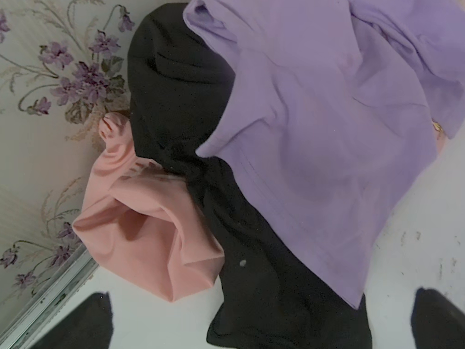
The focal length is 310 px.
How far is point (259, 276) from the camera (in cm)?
22.9
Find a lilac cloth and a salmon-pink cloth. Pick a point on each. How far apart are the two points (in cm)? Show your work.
Lilac cloth: pixel (305, 100), depth ≈ 26.9 cm
Salmon-pink cloth: pixel (138, 233), depth ≈ 27.6 cm
Difference in the image plane ≈ 18.4 cm
Depth difference = 27.6 - 26.9 = 0.7 cm
Distance = sqrt(difference in the image plane^2 + depth difference^2) = sqrt(18.4^2 + 0.7^2) = 18.4 cm
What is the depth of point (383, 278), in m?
0.278
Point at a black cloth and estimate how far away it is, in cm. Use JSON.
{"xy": [259, 291], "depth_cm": 23.1}
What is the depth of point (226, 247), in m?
0.225
